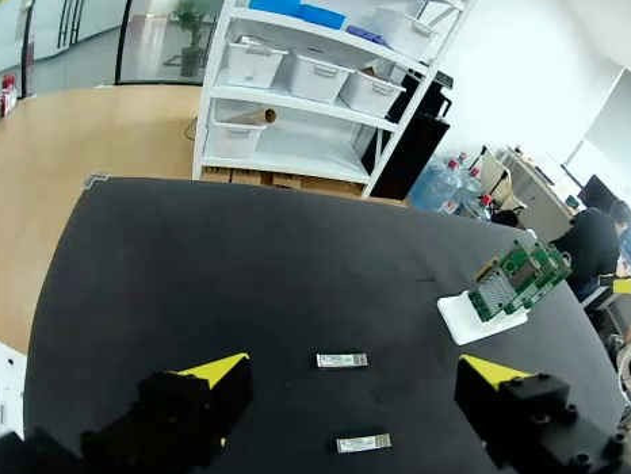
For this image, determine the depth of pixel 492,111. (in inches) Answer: Approx. 79.8 inches
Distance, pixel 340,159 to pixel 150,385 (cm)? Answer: Approx. 192.0 centimetres
